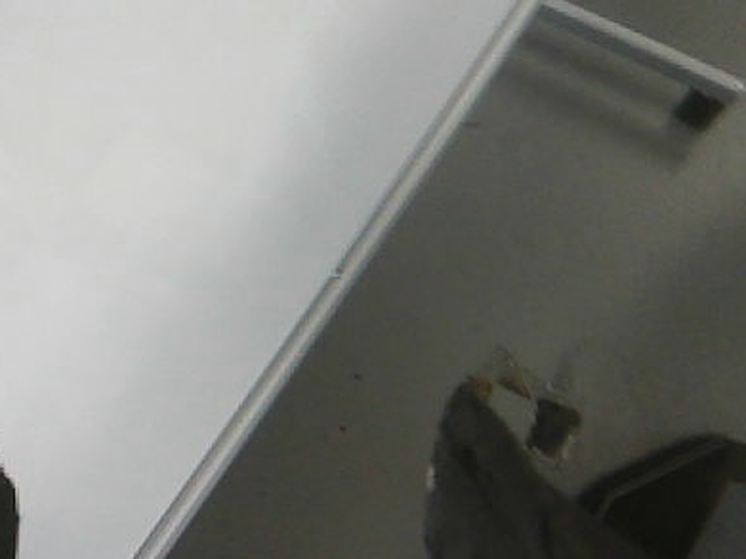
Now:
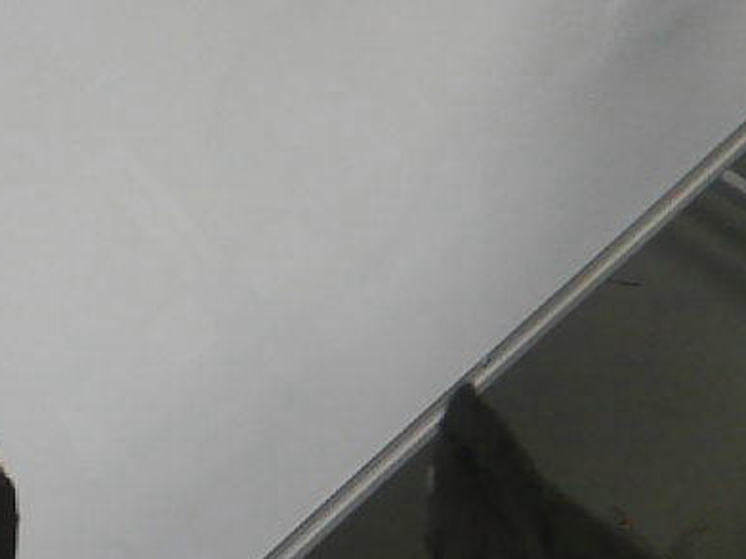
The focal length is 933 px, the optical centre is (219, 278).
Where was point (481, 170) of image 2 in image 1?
[287, 84]
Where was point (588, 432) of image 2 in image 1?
[457, 276]
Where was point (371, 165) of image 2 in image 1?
[169, 107]
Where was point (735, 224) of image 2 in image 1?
[558, 44]
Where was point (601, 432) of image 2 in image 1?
[469, 274]
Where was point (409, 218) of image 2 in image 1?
[223, 151]
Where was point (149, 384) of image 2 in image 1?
out of view
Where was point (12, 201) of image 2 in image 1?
out of view
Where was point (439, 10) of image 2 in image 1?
out of view
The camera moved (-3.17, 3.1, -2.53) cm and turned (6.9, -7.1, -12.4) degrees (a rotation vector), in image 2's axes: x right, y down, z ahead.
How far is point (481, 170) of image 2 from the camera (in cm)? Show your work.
In image 1: (287, 84)
Lens distortion: small
Corrected for the turn = (287, 84) rotated by (-6.9, 7.1, 12.4) degrees = (430, 227)
Disparity in y = 227 - 170 = 57 px
Pixels from centre = 227 - 278 = -51 px
Depth = (focal length · move down - pixels from centre · move ahead) / disparity = (933 · 3.1 - (-51) · (-2.53)) / 57 = (2892.3 - 129.03) / 57 = 2763.27 / 57 = 48.5 cm
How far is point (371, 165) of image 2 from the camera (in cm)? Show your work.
In image 1: (169, 107)
Lens distortion: small
Corrected for the turn = (169, 107) rotated by (-6.9, 7.1, 12.4) degrees = (309, 226)
Disparity in x = 309 - 371 = -62 px
Pixels from centre = 309 - 219 = 90 px
Depth = (focal length · move right - pixels from centre · move ahead) / disparity = (933 · (-3.17) - 90 · (-2.53)) / (-62) = (-2957.61 - (-227.7)) / (-62) = -2729.91 / (-62) = 44.0 cm
